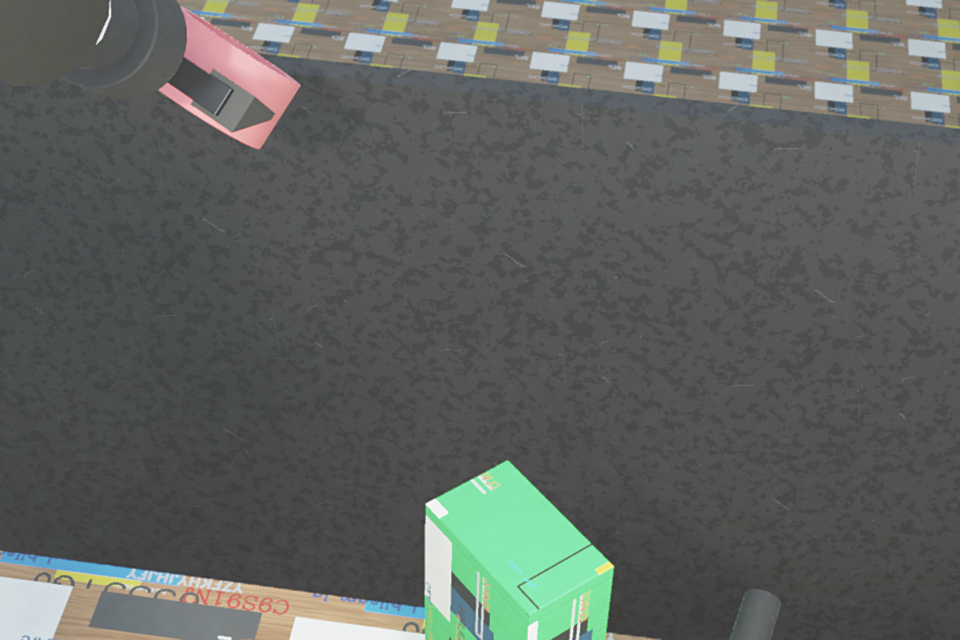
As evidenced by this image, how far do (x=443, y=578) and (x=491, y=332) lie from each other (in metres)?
0.36

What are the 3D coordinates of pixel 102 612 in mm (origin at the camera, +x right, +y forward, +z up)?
(-252, 1194, -195)

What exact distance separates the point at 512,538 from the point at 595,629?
77 millimetres

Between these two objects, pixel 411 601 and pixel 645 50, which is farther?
pixel 645 50

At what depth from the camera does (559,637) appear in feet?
3.39

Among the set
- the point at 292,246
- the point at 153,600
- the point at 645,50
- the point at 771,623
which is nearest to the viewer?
the point at 771,623

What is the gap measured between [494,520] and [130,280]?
19.58 inches

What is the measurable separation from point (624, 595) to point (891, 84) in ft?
4.86

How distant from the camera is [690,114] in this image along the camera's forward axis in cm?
123.9

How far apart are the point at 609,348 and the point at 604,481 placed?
15.3 centimetres

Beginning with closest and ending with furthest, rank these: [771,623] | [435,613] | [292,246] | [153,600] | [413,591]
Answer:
[771,623] → [435,613] → [153,600] → [292,246] → [413,591]

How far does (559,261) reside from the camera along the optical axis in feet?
4.41

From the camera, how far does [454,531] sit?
1038mm

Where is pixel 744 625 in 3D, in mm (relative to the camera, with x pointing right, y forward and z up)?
(152, 1025, -175)

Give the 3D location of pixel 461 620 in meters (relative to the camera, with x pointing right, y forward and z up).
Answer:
(-0.011, 1.080, -0.181)

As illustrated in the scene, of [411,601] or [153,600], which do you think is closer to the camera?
[153,600]

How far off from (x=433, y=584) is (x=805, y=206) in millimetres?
400

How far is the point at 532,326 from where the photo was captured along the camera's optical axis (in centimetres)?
139.3

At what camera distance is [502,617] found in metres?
1.03

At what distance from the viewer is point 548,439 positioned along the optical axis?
1.48 meters

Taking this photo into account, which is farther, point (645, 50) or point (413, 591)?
point (645, 50)

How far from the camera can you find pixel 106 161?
1.34m

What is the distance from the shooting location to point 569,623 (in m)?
1.03
